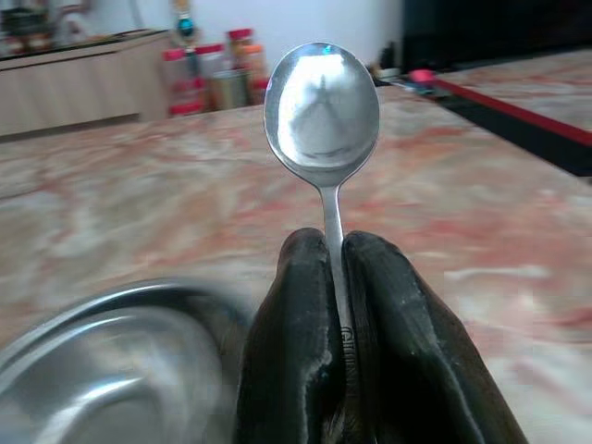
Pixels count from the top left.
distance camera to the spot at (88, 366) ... 20.9 cm.
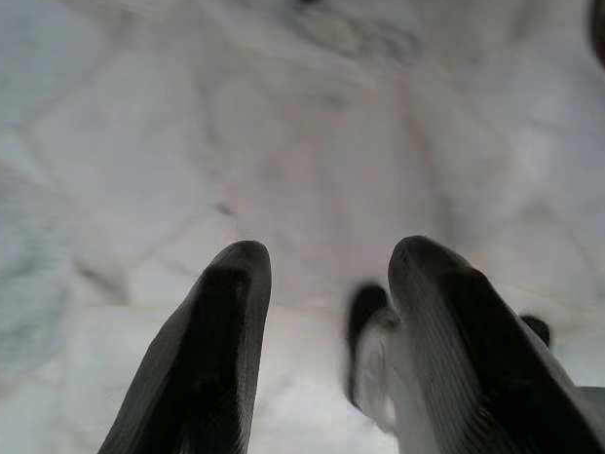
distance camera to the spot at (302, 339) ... 69.2 cm.
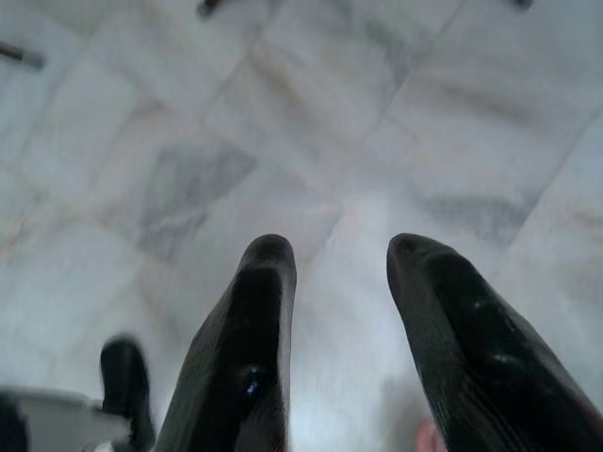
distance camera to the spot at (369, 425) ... 64.5 cm.
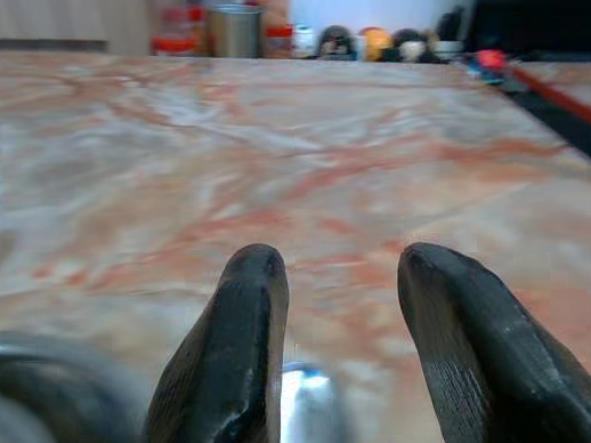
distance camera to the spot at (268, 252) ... 9.5 cm.
